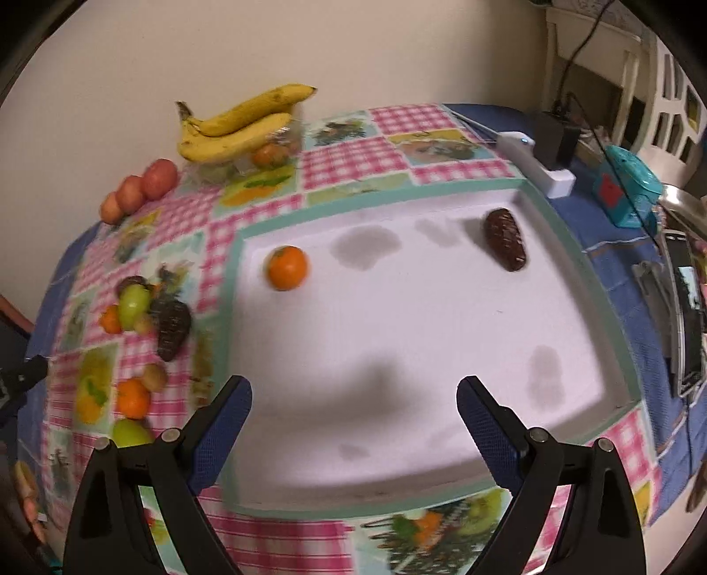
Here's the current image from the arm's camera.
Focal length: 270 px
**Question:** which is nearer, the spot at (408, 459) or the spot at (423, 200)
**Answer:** The spot at (408, 459)

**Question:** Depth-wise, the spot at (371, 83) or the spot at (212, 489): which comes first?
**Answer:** The spot at (212, 489)

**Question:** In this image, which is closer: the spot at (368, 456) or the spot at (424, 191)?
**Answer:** The spot at (368, 456)

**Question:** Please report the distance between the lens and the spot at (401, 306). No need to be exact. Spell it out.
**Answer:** Twenty centimetres

